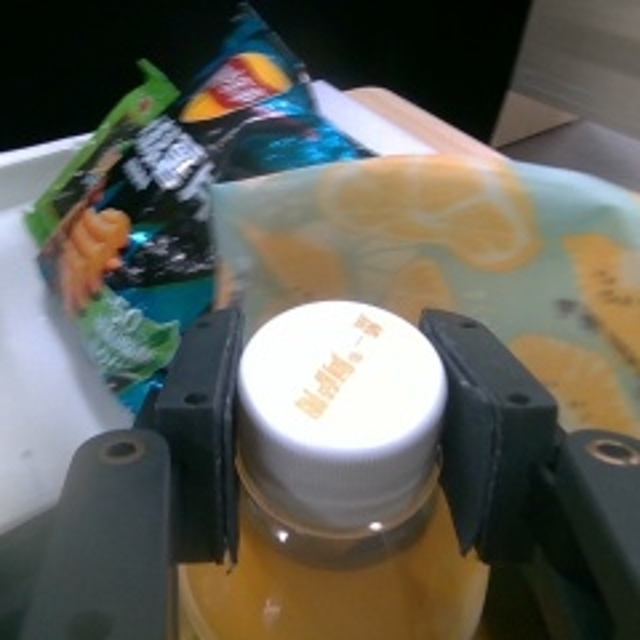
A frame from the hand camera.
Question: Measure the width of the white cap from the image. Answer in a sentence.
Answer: The estimated width of the white cap is 2.7 cm.

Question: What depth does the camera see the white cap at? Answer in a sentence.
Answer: The white cap has a depth from the camera of 8.5 cm.

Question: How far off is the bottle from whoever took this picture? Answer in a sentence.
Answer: From the viewpoint of this photo, the bottle is 9.0 cm away.

